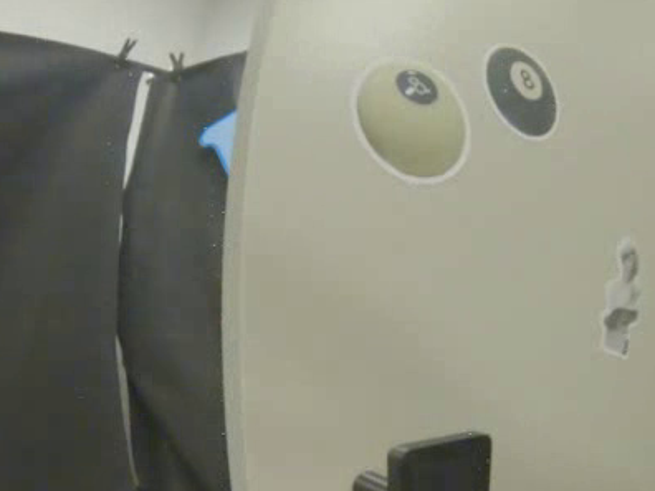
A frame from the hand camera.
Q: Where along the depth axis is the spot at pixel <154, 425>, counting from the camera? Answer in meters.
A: 1.129 meters.
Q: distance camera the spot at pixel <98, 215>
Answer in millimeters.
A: 1177 millimeters.
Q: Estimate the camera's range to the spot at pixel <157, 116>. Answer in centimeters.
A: 124.0 centimeters.
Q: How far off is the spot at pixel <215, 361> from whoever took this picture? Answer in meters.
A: 1.083 meters.
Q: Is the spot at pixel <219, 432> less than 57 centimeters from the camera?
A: No.
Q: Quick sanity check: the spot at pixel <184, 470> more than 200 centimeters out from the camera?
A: No.
